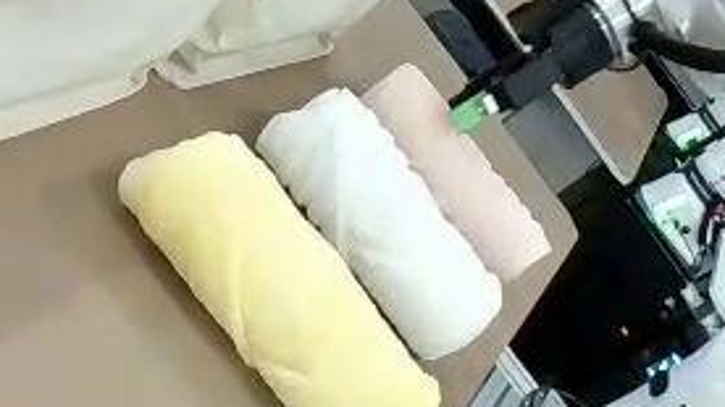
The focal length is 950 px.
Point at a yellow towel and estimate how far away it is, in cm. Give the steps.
Pixel: (266, 277)
Edge pixels: (230, 333), (334, 253)
Span in pixels = √((334 - 230)² + (333 - 253)²) = 131 px
Real span ≈ 7.7 cm
Distance from the camera = focal length × real span / span in pixels = 950 × 7.7 / 131 = 55.8 cm
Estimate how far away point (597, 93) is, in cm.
214.8
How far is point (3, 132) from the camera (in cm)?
50.5
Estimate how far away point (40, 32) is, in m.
0.426
